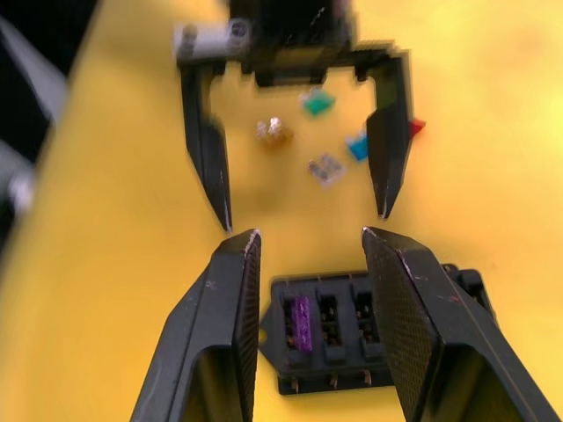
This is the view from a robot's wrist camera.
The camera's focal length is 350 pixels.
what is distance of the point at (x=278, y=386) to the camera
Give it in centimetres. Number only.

13.8

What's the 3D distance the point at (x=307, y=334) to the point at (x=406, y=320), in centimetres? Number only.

7.1

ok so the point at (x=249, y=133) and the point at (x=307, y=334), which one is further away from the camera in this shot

point at (x=249, y=133)

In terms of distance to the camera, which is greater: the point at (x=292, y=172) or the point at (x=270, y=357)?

point at (x=292, y=172)

